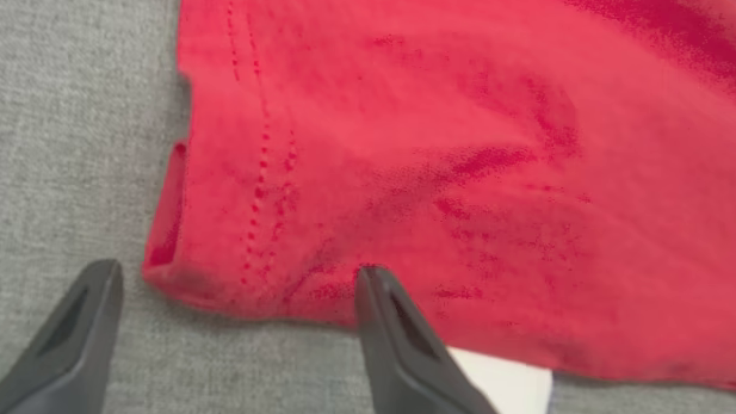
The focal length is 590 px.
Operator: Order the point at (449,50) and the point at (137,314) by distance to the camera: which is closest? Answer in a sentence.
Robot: Checking the point at (449,50) against the point at (137,314), the one with less depth is the point at (137,314).
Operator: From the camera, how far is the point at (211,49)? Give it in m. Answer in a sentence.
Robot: From where the picture was taken, the point at (211,49) is about 0.12 meters away.
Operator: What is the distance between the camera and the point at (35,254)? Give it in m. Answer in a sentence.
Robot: Judging by eye, the point at (35,254) is 0.09 meters from the camera.
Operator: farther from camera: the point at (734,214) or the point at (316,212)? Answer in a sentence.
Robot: Between the point at (734,214) and the point at (316,212), the one lying at greater depth is the point at (734,214).
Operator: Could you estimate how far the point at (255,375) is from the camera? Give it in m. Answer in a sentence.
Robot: The point at (255,375) appears at a camera distance of 0.10 meters.
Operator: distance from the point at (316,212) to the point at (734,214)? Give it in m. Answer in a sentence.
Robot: Going straight from the point at (316,212) to the point at (734,214) covers 0.12 meters.
